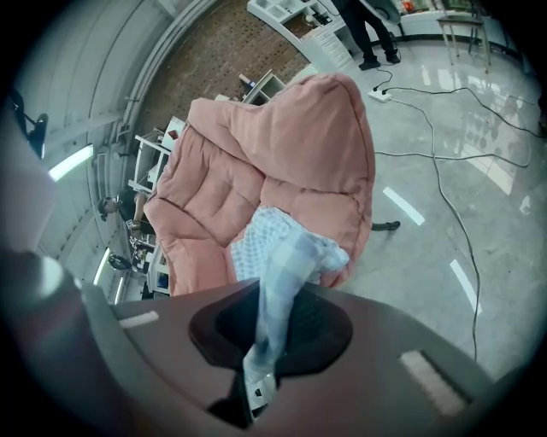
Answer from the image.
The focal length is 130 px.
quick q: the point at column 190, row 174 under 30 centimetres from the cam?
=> No.
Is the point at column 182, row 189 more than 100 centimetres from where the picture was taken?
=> No.
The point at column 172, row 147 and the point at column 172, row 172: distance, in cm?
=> ~182.4 centimetres.
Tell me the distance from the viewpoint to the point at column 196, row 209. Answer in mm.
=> ~530 millimetres.
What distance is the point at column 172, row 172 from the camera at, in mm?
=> ~469 millimetres.
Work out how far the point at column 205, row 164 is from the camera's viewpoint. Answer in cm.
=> ~49.6 centimetres.
